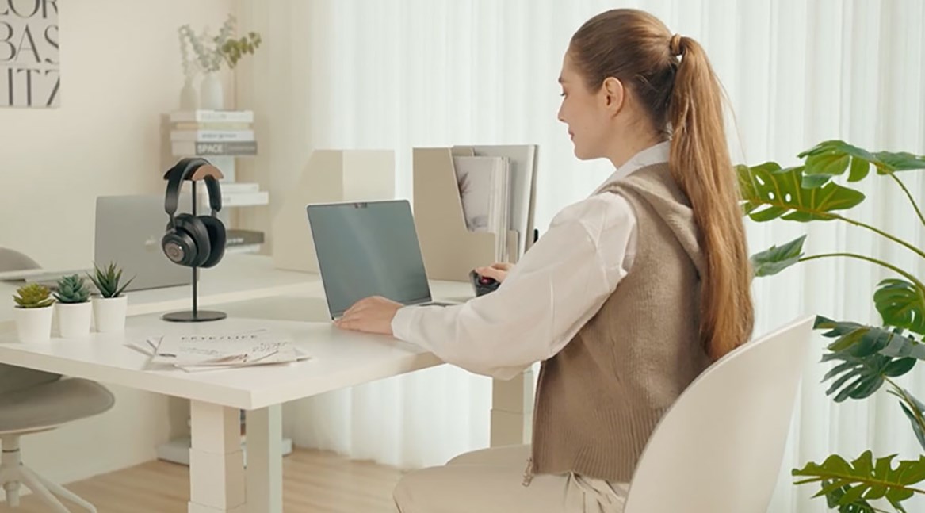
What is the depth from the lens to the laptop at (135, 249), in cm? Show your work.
Edge pixels: (98, 266), (184, 267)
Real size across the view ≈ 19.3 cm
Size in pixels = √((184 - 98)² + (267 - 266)²) = 86 px
Focal length ≈ 1130 px
Distance = focal length × real size / size in pixels = 1130 × 19.3 / 86 = 253.6 cm
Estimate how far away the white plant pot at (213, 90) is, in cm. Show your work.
Edge pixels: (211, 71), (212, 110)
Real size across the view ≈ 13.9 cm
Size in pixels = √((212 - 211)² + (110 - 71)²) = 39 px
Distance = focal length × real size / size in pixels = 1130 × 13.9 / 39 = 402.7 cm
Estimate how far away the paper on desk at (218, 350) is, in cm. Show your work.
Edge pixels: (143, 354), (299, 348)
Real size across the view ≈ 25.3 cm
Size in pixels = √((299 - 143)² + (354 - 348)²) = 156 px
Distance = focal length × real size / size in pixels = 1130 × 25.3 / 156 = 183.3 cm
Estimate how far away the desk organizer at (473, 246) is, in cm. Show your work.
Edge pixels: (467, 145), (467, 281)
Real size across the view ≈ 31.8 cm
Size in pixels = 281 - 145 = 136 px
Distance = focal length × real size / size in pixels = 1130 × 31.8 / 136 = 264.2 cm
